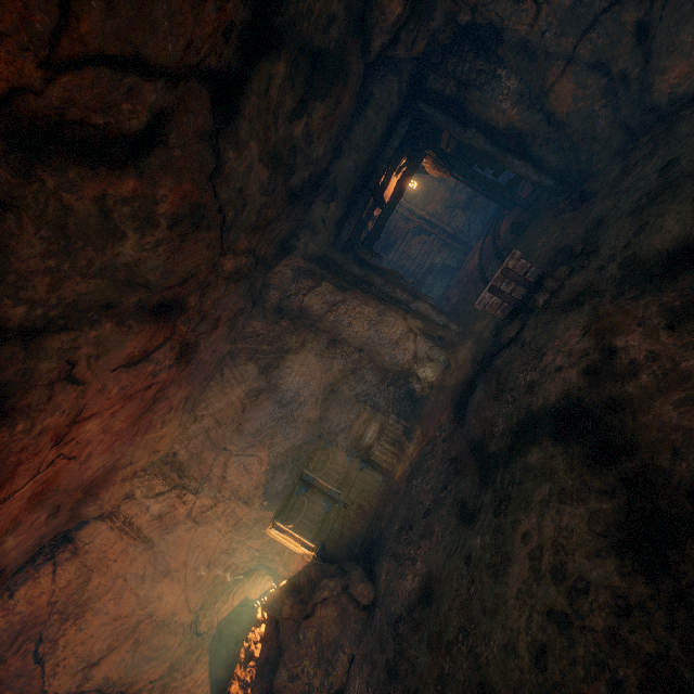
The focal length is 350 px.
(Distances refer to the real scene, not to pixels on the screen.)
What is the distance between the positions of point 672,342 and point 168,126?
4752 mm

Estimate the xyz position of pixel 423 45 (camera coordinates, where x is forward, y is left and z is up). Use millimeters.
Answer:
(6895, -1519, 6000)

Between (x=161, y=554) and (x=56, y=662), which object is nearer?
(x=56, y=662)

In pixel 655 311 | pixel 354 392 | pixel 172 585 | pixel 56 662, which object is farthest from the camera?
pixel 354 392

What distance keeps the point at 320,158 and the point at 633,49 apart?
5468 mm

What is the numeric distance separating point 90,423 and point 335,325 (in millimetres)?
5971

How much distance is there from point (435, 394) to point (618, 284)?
4.88m

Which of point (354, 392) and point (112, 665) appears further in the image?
point (354, 392)

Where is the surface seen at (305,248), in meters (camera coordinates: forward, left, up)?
(9.07, 1.09, 2.57)

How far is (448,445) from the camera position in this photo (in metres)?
6.12

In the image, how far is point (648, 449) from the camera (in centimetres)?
258

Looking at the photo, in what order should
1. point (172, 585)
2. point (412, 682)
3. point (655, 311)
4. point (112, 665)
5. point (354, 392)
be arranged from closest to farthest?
point (655, 311) < point (412, 682) < point (112, 665) < point (172, 585) < point (354, 392)

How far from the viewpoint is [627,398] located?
10.1 feet

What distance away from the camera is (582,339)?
3.88m

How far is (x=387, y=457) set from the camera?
321 inches

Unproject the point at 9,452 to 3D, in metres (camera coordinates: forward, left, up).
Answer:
(3.79, 3.69, -1.15)

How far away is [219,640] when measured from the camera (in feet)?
25.0

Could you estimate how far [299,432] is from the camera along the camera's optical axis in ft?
32.7

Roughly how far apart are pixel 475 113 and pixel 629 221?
18.2 feet

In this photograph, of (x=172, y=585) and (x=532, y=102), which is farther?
(x=172, y=585)

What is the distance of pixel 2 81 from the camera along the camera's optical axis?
6.35 feet

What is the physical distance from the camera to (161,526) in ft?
27.6

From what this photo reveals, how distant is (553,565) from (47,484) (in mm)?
6593
